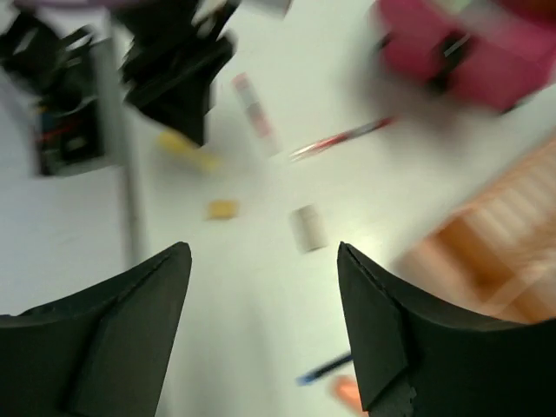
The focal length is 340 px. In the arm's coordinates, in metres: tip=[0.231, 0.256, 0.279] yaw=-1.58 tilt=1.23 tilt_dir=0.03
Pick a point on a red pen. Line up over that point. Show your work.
Red pen: pixel (323, 143)
Going straight down, the gripper lands at: (296, 303)
Error right in the picture ≈ 0.039 m
Error up in the picture ≈ 0.209 m
Picture right, in the arm's axes = (cos(yaw), sin(yaw)) = (cos(-1.58), sin(-1.58)) = (-0.009, -1.000)
Picture up, in the arm's axes = (-sin(yaw), cos(yaw)) = (1.000, -0.009)
Move = error right × picture right + error up × picture up = 0.039 × (-0.009, -1.000) + 0.209 × (1.000, -0.009) = (0.209, -0.041) m
Goal = tip + move = (0.231, 0.256) + (0.209, -0.041) = (0.440, 0.215) m
Length of the move = √(0.209² + (-0.041)²) = 0.213 m
Lined up before moving (within 0.02 m)? 0.213 ≥ 0.02, so no
